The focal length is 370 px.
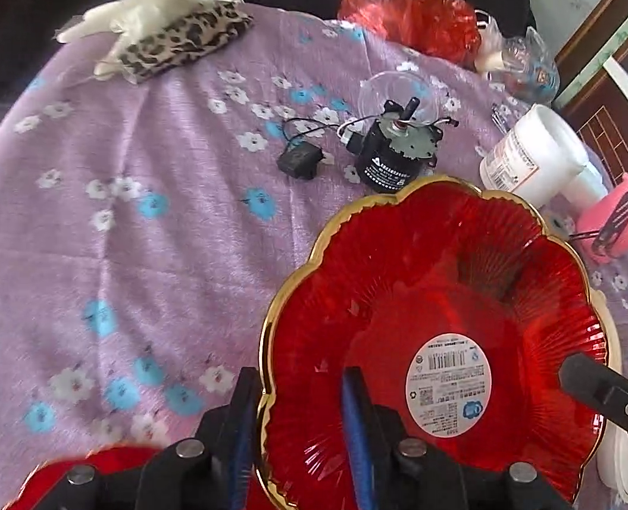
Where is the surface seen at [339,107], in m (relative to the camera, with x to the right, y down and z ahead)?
(0.026, -0.153, 0.356)

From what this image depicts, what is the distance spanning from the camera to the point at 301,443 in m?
0.11

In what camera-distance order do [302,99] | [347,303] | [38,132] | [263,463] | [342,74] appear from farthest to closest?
[342,74]
[302,99]
[38,132]
[347,303]
[263,463]

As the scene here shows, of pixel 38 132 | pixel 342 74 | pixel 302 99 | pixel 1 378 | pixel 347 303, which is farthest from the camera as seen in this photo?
pixel 342 74

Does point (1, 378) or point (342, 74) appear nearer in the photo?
point (1, 378)

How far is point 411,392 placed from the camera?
13.6 centimetres

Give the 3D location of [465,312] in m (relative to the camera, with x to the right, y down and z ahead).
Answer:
(0.067, 0.025, 0.151)

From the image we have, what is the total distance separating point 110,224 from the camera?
23.3 centimetres

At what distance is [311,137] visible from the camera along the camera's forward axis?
0.33m

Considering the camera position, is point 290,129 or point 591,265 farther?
point 591,265

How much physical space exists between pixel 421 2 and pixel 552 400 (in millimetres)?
1079

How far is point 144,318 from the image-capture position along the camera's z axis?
0.21 meters

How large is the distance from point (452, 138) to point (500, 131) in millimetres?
105

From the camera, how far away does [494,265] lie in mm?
152

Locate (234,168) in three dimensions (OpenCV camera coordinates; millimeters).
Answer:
(-64, -71, 288)

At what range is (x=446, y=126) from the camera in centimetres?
39.4

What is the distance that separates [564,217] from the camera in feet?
1.34

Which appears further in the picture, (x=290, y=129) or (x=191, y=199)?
(x=290, y=129)

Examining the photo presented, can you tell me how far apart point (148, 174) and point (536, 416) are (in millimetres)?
301

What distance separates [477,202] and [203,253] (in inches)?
7.10

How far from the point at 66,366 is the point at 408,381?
0.20 meters

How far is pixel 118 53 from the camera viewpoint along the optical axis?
0.29 meters

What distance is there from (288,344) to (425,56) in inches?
19.84
